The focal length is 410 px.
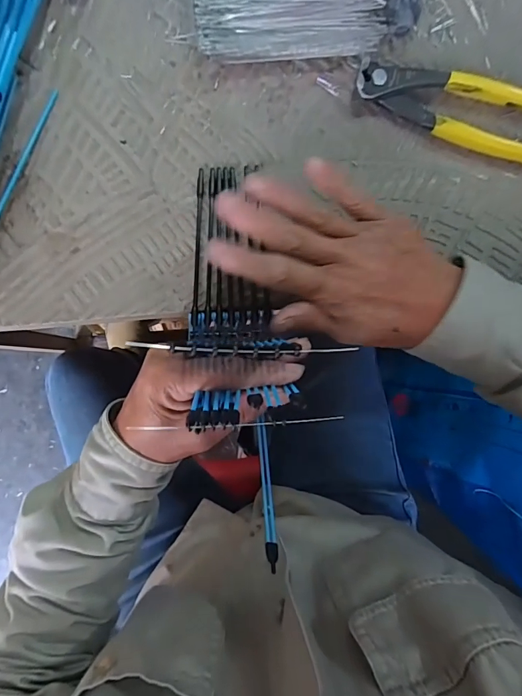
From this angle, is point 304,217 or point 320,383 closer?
point 304,217

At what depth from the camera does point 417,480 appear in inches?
32.33

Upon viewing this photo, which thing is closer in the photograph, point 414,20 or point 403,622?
point 403,622

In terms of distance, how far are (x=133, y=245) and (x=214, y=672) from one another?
26.1cm

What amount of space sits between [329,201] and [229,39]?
14.5 cm

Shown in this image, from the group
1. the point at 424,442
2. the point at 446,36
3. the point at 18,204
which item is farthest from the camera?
the point at 424,442

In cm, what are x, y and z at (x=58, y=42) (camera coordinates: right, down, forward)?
(-14.3, -21.3, 28.7)

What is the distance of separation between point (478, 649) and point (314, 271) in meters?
0.201

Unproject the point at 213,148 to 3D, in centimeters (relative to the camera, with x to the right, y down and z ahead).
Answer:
(-3.4, -14.0, 29.3)

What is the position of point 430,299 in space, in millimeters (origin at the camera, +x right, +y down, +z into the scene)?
(98, -27, 247)

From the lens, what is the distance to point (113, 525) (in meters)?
0.257

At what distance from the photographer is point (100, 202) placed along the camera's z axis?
0.929 feet

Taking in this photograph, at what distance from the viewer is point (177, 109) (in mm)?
292

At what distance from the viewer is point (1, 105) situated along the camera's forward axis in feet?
0.895

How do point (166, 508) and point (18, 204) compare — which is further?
point (166, 508)

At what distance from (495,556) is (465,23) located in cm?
74.2

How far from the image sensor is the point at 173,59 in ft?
0.964

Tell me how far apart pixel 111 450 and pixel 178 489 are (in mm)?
249

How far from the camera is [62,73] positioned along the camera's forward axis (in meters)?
0.287

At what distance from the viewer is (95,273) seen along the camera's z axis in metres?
0.280

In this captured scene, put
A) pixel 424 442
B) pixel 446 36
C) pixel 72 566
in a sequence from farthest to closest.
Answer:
pixel 424 442 > pixel 446 36 > pixel 72 566

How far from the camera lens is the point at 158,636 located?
231 millimetres

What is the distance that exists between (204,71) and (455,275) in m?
0.222
